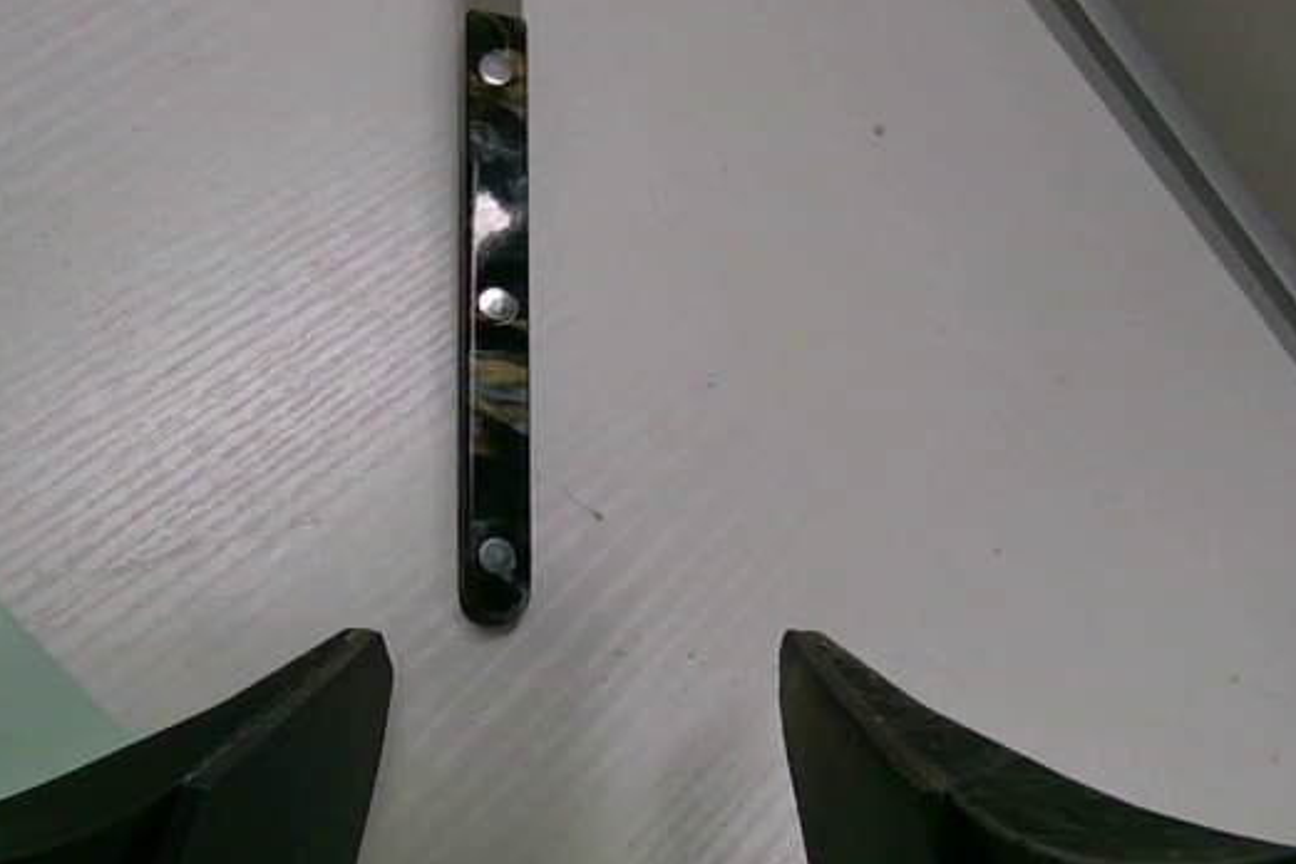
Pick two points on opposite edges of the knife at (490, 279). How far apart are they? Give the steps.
Physical size ≈ 1.1 cm
Edges: (463, 279), (527, 279)
Size in pixels = 527 - 463 = 64 px
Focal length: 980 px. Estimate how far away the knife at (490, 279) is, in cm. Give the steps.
Depth = focal length * physical size / size in pixels = 980 * 1.1 / 64 = 16.8 cm
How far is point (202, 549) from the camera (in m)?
0.16
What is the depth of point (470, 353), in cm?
16.9
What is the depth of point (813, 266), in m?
0.20
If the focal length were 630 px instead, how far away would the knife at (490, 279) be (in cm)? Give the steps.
Depth = focal length * physical size / size in pixels = 630 * 1.1 / 64 = 10.8 cm
